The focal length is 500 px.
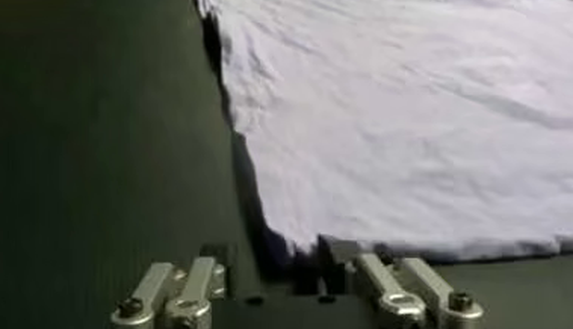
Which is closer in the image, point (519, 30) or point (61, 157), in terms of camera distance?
point (61, 157)

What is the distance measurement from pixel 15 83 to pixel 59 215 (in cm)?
12.6

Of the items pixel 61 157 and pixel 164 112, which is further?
pixel 164 112

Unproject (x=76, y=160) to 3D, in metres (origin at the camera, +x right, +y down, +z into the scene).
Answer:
(-0.115, -0.002, 0.266)

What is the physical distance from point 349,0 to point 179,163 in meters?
0.318

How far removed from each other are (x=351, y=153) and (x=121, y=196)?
14.0 cm

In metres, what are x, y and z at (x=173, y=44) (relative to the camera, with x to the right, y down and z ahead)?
(-0.090, -0.095, 0.385)

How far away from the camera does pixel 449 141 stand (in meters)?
0.342

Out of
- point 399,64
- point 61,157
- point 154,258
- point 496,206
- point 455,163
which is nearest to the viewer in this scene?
point 154,258

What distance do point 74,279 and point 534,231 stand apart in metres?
0.234

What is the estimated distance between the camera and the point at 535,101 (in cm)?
41.1

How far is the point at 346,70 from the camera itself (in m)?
0.396

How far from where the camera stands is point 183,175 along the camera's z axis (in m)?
0.273

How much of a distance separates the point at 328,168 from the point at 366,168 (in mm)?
24

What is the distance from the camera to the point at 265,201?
259mm

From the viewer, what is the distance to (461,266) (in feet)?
0.846

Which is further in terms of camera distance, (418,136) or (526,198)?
(418,136)

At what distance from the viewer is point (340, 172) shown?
0.964ft

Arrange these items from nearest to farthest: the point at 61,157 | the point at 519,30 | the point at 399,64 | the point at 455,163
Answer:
1. the point at 61,157
2. the point at 455,163
3. the point at 399,64
4. the point at 519,30

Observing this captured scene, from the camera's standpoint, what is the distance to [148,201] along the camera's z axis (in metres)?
0.253

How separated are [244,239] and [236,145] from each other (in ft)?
0.239

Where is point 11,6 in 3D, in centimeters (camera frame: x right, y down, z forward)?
(-22.6, -12.9, 38.7)

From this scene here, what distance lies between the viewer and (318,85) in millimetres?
370
